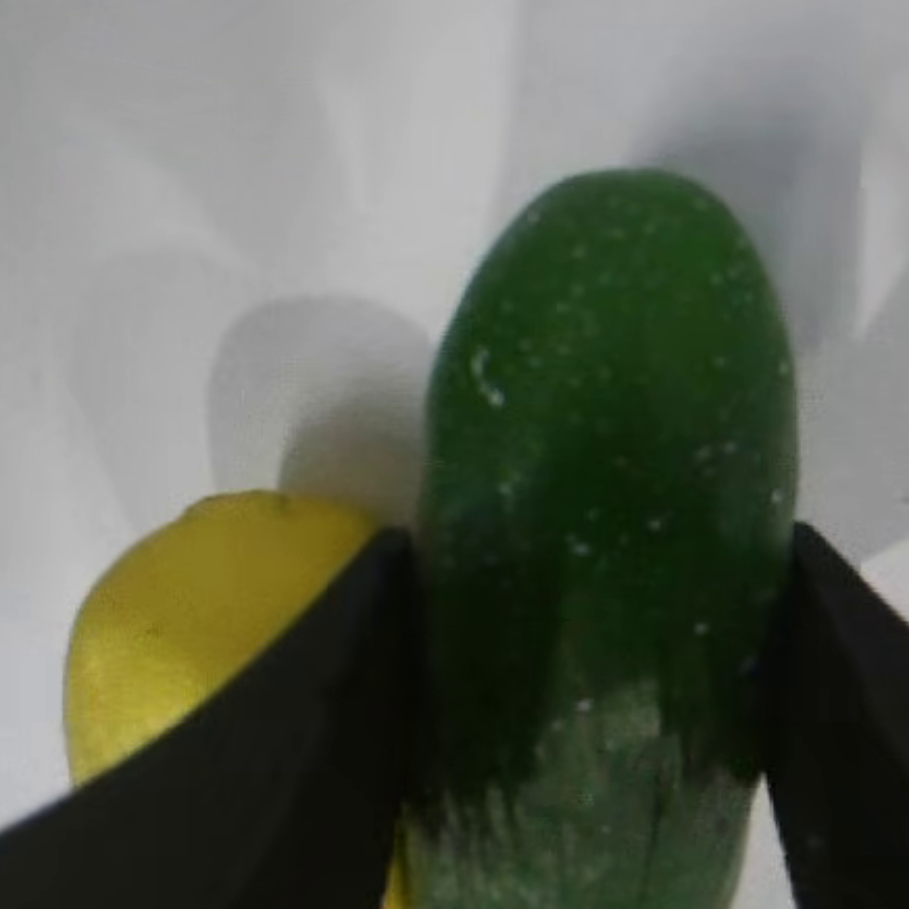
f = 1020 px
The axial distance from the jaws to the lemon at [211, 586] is 1.1 cm.
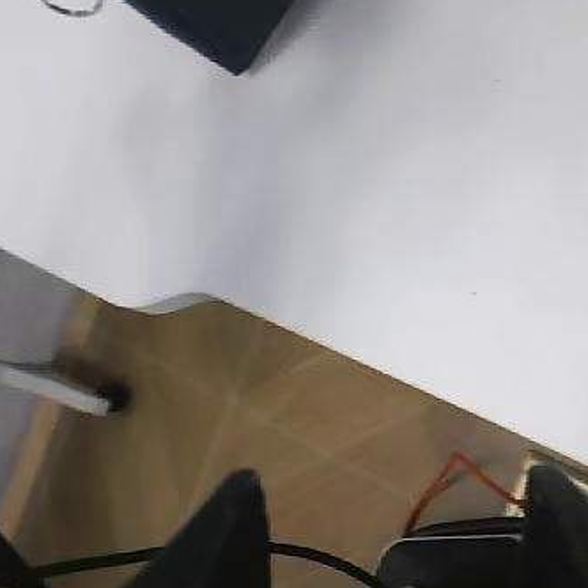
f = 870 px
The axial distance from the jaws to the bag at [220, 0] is 33.7 cm.
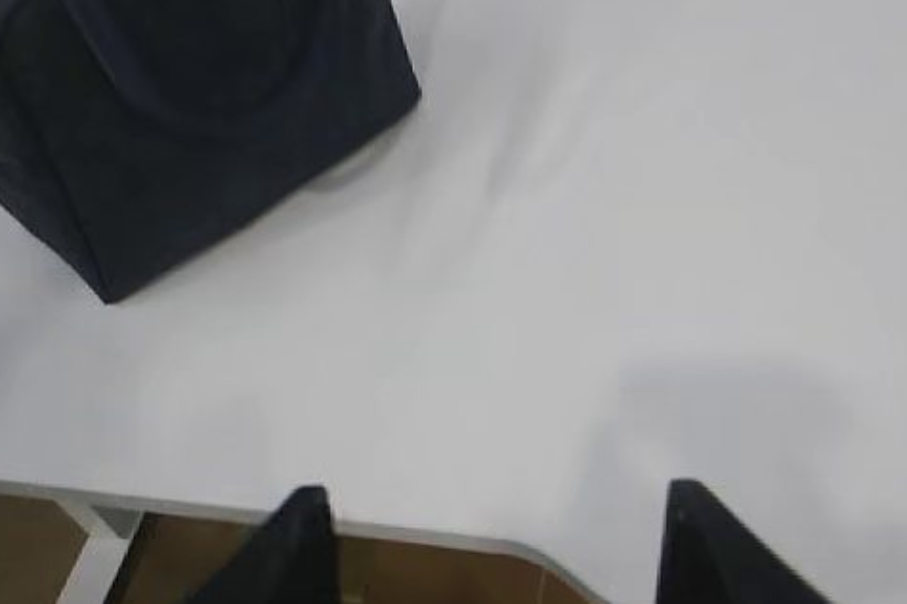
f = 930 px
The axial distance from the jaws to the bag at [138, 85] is 34.6 cm.
